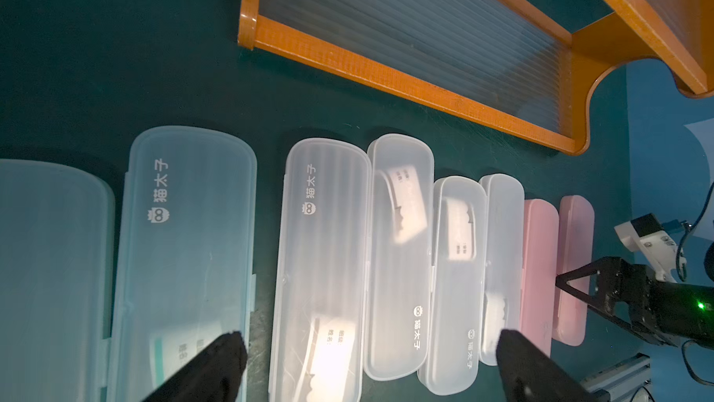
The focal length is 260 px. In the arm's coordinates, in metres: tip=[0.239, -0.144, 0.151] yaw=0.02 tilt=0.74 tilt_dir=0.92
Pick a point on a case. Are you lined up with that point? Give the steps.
Case: at (398, 291)
Where the gripper would land if lowered straight down: (292, 263)
Offset right in the picture ≈ 0.099 m
Offset up in the picture ≈ -0.035 m
Picture right, in the arm's axes = (cos(yaw), sin(yaw)) = (cos(0.02), sin(0.02)) = (1.000, 0.020)
Picture up, in the arm's axes = (-sin(yaw), cos(yaw)) = (-0.020, 1.000)
Move = offset right × picture right + offset up × picture up = 0.099 × (1.000, 0.020) + (-0.035) × (-0.020, 1.000) = (0.100, -0.033) m
Target = tip + move = (0.239, -0.144) + (0.100, -0.033) = (0.339, -0.177) m
Distance to move = √(0.100² + (-0.033)²) = 0.105 m
Lined up (within 0.02 m)? 0.105 ≥ 0.02, so no
